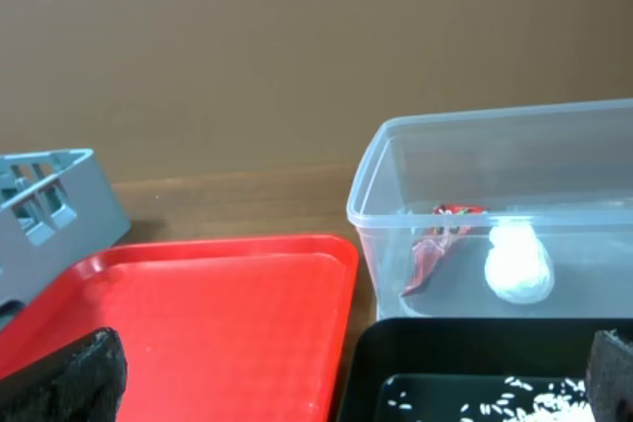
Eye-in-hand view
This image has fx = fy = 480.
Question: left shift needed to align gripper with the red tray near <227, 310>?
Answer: Yes

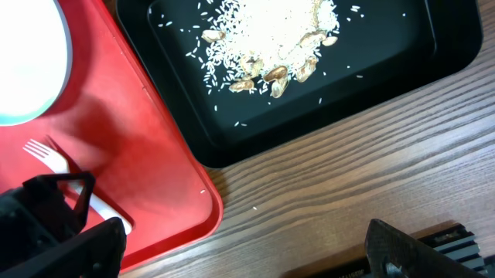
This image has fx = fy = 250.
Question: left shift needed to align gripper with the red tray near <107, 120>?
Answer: Yes

